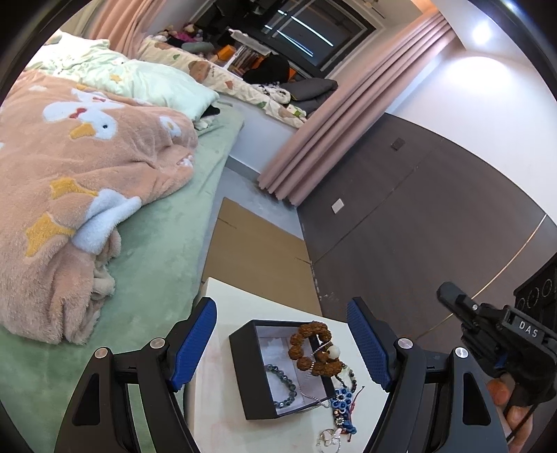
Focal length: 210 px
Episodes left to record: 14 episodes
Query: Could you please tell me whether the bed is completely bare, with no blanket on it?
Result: No, it isn't.
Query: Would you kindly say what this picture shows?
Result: A gripper with blue-sided fingers reaches toward a dark open box holding beaded jewelry on a white surface, beside a bed with a fuzzy blanket.
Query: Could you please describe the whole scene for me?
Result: The view is of a bedroom, with a bed on the left covered by a green sheet and a pinkish fuzzy blanket with a white bird pattern. A white surface near the bottom holds a dark open box of beaded jewelry, with more jewelry lying beside it and two blue and black gripper fingers in front. Pink curtains, a ledge piled with assorted items and a dark panelled surface are in the background.
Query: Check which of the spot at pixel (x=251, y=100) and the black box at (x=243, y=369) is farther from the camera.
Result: the spot at pixel (x=251, y=100)
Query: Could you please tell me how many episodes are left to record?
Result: 14 episodes
